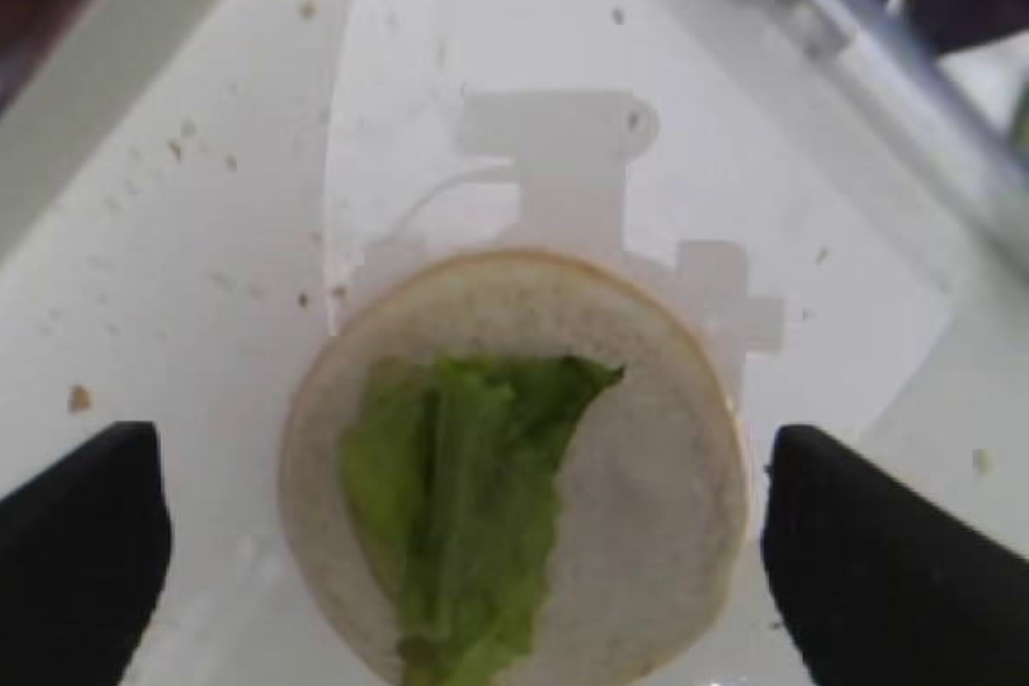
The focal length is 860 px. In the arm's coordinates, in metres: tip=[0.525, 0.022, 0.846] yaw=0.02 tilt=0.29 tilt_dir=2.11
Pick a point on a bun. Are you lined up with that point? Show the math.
Bun: at (658, 474)
Where the gripper would land: (490, 425)
Error right in the picture ≈ 0.031 m
Error up in the picture ≈ -0.018 m
Picture right, in the arm's axes = (cos(yaw), sin(yaw)) = (cos(0.02), sin(0.02)) = (1.000, 0.020)
Picture up, in the arm's axes = (-sin(yaw), cos(yaw)) = (-0.020, 1.000)
Move = error right × picture right + error up × picture up = 0.031 × (1.000, 0.020) + (-0.018) × (-0.020, 1.000) = (0.031, -0.017) m
Target = tip + move = (0.525, 0.022) + (0.031, -0.017) = (0.556, 0.005) m
Distance to move = √(0.031² + (-0.017)²) = 0.035 m
Lined up (within 0.02 m)? 0.035 ≥ 0.02, so no
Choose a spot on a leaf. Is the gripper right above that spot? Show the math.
Leaf: at (460, 515)
Where the gripper would land: (490, 425)
Error right in the picture ≈ -0.005 m
Error up in the picture ≈ -0.018 m
Picture right, in the arm's axes = (cos(yaw), sin(yaw)) = (cos(0.02), sin(0.02)) = (1.000, 0.020)
Picture up, in the arm's axes = (-sin(yaw), cos(yaw)) = (-0.020, 1.000)
Move = error right × picture right + error up × picture up = -0.005 × (1.000, 0.020) + (-0.018) × (-0.020, 1.000) = (-0.005, -0.018) m
Target = tip + move = (0.525, 0.022) + (-0.005, -0.018) = (0.520, 0.004) m
Distance to move = √((-0.005)² + (-0.018)²) = 0.019 m
Lined up (within 0.02 m)? 0.019 < 0.02, so yes
